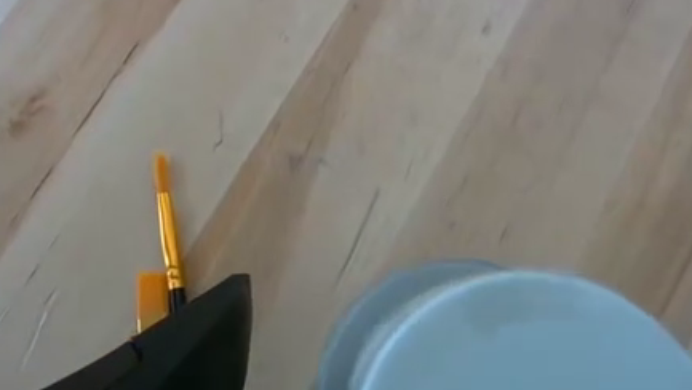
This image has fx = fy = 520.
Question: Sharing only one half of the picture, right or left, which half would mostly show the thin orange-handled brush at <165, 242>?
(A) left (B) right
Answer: A

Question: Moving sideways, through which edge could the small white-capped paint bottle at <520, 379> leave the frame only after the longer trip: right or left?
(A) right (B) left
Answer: B

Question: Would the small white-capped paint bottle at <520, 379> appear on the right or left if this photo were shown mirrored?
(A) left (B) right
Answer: A

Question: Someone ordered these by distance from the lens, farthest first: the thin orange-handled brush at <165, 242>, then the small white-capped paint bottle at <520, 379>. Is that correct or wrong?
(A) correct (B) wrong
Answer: A

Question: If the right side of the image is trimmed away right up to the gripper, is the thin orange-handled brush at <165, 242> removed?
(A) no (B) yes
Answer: A

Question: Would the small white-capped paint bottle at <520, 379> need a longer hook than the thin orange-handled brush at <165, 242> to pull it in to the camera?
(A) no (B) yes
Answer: A

